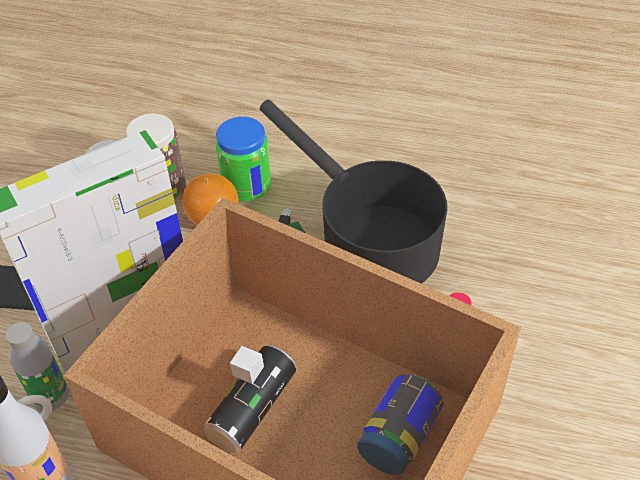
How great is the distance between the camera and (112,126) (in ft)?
4.74

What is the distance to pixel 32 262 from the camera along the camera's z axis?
0.98m

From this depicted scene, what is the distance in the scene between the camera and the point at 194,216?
1.25m

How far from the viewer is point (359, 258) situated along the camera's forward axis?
3.386ft

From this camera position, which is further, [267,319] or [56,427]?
[267,319]

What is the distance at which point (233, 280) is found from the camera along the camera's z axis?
1193 mm

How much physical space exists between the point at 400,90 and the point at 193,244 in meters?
0.58

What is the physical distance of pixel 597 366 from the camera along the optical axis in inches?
44.34

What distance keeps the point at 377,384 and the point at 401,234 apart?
254 millimetres

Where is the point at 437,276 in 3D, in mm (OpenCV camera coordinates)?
(165, 51, 1227)

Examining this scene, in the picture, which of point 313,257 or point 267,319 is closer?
point 313,257

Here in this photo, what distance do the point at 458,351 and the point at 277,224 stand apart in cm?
26.6

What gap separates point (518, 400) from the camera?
3.598 ft

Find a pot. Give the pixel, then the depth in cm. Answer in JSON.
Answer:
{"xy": [377, 207], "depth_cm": 130.8}

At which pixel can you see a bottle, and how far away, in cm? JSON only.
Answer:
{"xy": [36, 365], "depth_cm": 102.9}

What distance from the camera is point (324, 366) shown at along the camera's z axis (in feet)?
3.71

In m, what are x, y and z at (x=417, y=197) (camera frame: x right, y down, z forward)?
(0.141, -0.062, 1.268)

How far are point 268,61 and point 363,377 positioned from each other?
0.67 metres

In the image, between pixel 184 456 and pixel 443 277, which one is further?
pixel 443 277
